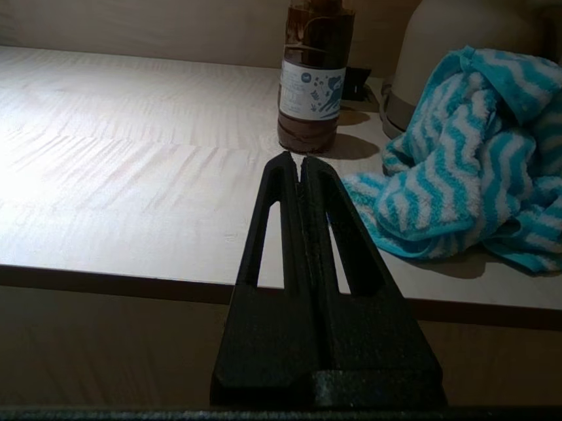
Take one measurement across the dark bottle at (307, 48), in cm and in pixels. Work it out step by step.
True span ≈ 6.2 cm
Endpoints: (285, 46), (348, 54)
Span in the image = √((348 − 285)² + (54 − 46)²) = 64 px
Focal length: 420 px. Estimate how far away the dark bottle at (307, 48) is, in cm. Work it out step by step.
Depth = focal length × true span ÷ span in the image = 420 × 6.2 ÷ 64 = 40.7 cm
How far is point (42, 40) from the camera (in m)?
0.725
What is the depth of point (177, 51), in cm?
72.4
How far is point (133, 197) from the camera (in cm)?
36.0
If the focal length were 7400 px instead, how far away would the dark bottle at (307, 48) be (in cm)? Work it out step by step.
Depth = focal length × true span ÷ span in the image = 7400 × 6.2 ÷ 64 = 716.9 cm
